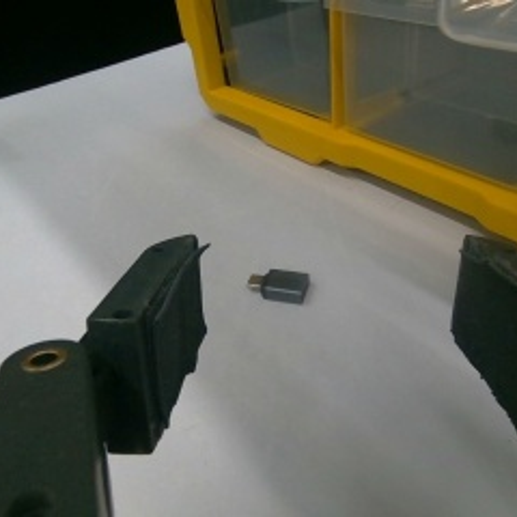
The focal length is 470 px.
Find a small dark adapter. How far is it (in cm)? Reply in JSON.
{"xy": [287, 287], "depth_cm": 20.2}
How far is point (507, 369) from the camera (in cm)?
8.8
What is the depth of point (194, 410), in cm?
16.7
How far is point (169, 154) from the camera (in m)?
0.325
